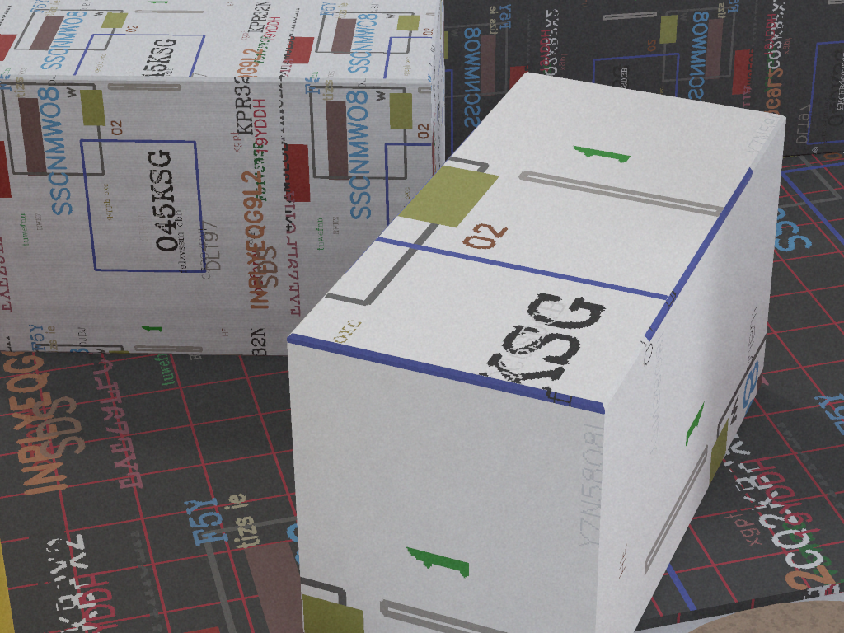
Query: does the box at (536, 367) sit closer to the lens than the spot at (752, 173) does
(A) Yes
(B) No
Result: (A) Yes
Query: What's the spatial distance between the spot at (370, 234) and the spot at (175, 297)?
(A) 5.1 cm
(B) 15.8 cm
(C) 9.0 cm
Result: (A) 5.1 cm
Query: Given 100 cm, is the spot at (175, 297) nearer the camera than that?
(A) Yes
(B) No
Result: (A) Yes
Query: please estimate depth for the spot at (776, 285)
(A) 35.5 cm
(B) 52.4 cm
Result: (B) 52.4 cm
